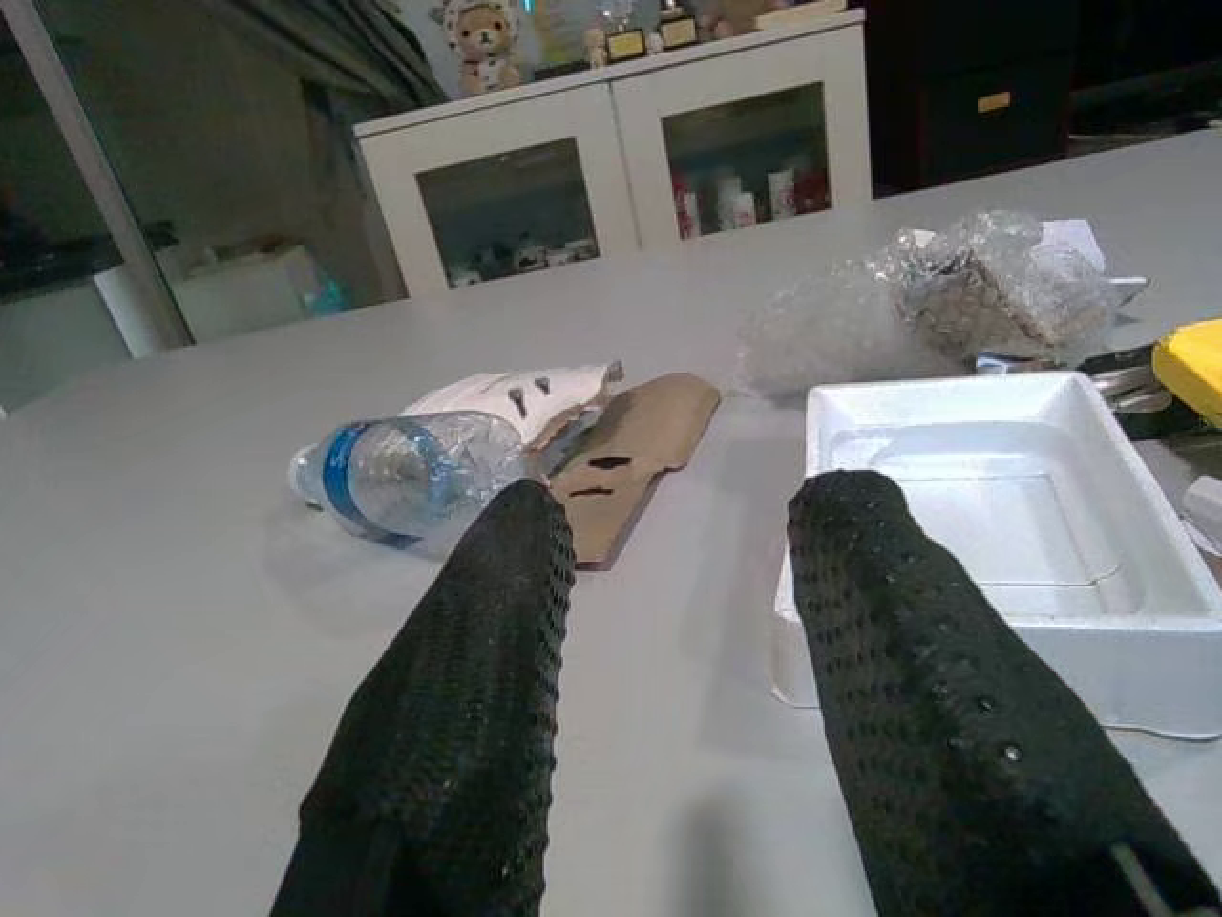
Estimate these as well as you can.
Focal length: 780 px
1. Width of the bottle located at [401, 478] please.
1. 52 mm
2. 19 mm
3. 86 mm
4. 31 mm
1
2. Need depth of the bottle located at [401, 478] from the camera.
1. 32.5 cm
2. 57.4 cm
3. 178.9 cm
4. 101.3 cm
1
